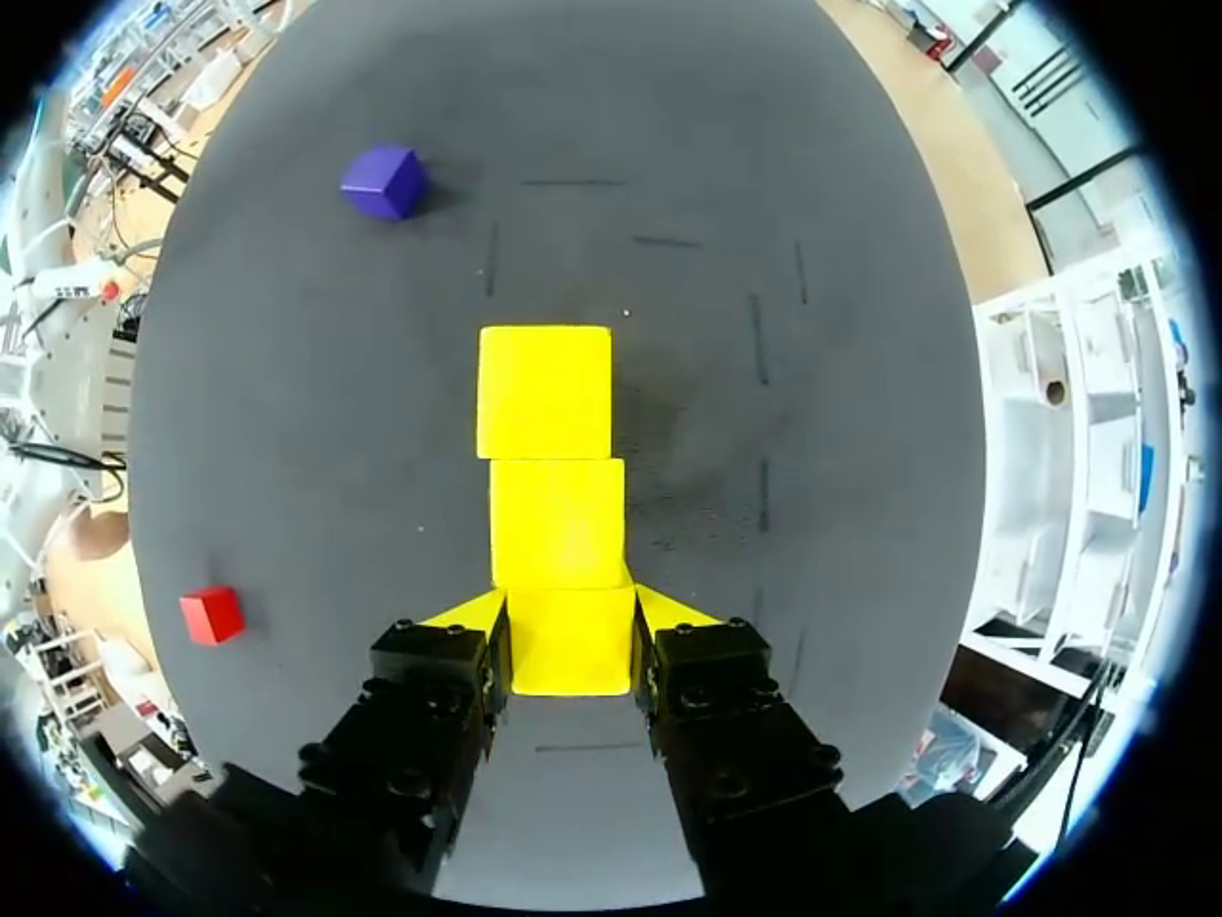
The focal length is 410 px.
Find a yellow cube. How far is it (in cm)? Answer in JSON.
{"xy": [545, 373], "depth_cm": 8.9}
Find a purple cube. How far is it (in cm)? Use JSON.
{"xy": [384, 186], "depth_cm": 14.6}
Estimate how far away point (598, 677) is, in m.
0.089
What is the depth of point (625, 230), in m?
0.180
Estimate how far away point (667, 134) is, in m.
0.182
